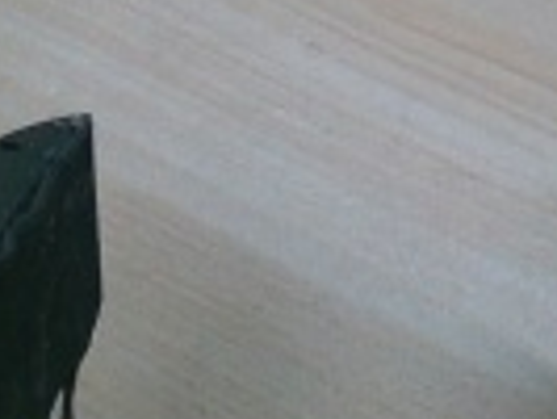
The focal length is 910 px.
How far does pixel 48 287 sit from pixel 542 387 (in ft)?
0.223

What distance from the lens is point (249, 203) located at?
5.33 inches

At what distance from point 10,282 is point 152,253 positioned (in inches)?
2.25

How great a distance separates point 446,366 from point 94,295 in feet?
0.160

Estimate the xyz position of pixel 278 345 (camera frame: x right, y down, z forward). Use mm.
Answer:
(0, 18, 124)

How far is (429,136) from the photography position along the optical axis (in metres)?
0.140

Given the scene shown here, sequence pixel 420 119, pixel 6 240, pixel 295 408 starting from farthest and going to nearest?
pixel 420 119 → pixel 295 408 → pixel 6 240

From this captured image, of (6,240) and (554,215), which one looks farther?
(554,215)

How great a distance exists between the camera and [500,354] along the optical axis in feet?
0.401

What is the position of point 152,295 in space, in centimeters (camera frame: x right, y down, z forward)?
(-1.7, 1.2, 12.9)

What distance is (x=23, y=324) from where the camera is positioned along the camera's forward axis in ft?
0.254

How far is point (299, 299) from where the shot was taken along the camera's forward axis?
0.127m

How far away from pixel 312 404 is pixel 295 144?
0.040 metres

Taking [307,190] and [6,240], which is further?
[307,190]

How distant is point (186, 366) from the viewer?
0.405ft

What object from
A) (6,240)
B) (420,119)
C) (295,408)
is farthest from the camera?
(420,119)

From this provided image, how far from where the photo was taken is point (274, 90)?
0.145m

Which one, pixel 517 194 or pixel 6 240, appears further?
pixel 517 194

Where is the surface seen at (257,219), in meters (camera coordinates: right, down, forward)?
(-0.003, 0.001, 0.134)

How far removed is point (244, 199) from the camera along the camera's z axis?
0.445ft

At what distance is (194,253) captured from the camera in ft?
0.432

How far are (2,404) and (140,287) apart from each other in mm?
56
